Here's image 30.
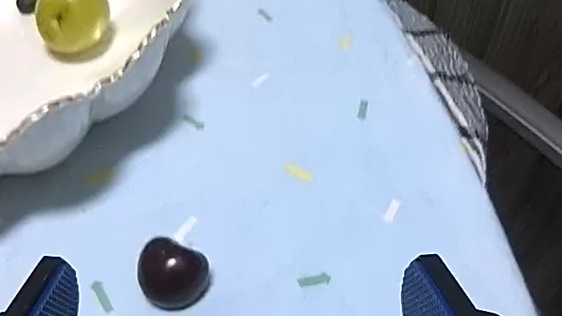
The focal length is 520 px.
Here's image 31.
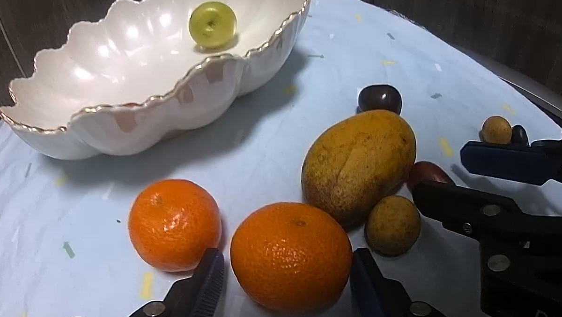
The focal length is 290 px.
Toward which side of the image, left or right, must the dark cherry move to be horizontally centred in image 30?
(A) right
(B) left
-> A
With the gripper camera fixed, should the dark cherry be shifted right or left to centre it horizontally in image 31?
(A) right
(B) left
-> B
